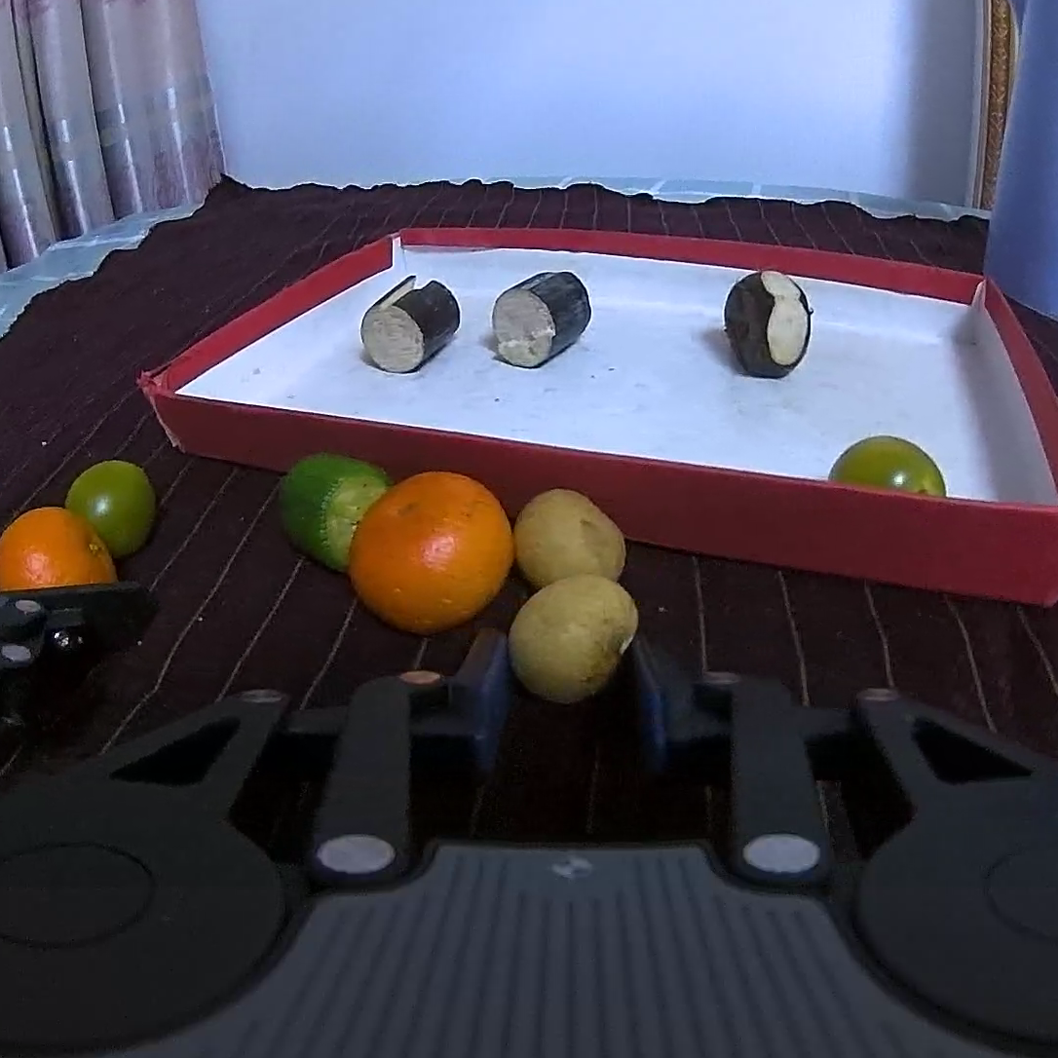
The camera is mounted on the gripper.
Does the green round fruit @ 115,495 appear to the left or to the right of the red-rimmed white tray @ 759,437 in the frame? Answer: Left
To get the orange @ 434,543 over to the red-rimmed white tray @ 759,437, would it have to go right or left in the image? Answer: Right
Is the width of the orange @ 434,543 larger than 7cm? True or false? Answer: False
